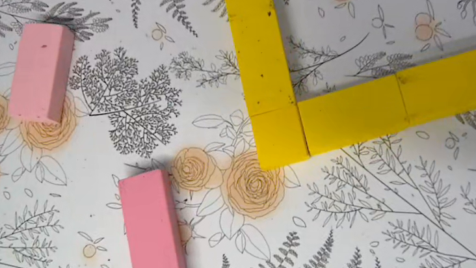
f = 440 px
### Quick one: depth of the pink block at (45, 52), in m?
0.292 m

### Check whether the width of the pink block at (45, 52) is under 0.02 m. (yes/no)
No

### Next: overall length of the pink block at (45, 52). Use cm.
6.2 cm

